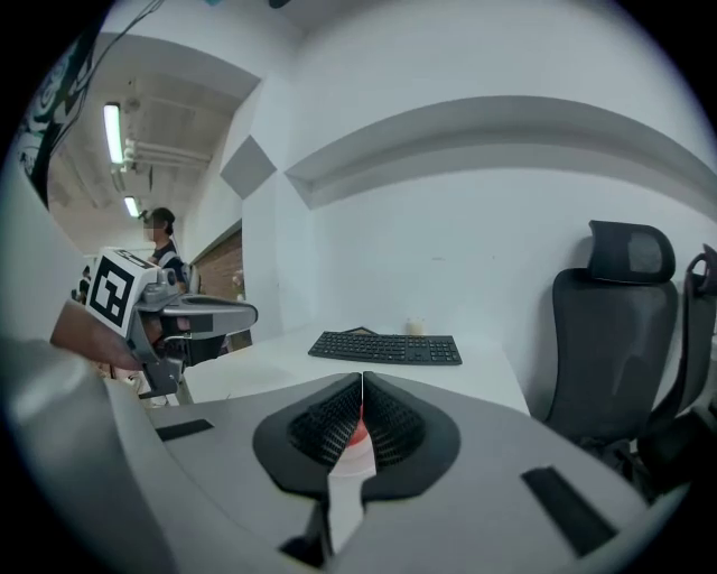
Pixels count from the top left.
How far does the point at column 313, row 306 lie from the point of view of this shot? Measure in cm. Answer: About 86.5 cm
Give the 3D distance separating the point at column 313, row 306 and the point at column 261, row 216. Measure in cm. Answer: About 53.5 cm
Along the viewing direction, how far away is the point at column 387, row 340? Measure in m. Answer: About 0.532 m
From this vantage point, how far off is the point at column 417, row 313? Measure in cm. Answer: About 60.3 cm
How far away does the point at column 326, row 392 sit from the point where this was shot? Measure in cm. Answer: About 8.1 cm
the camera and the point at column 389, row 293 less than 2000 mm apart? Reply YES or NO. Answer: YES
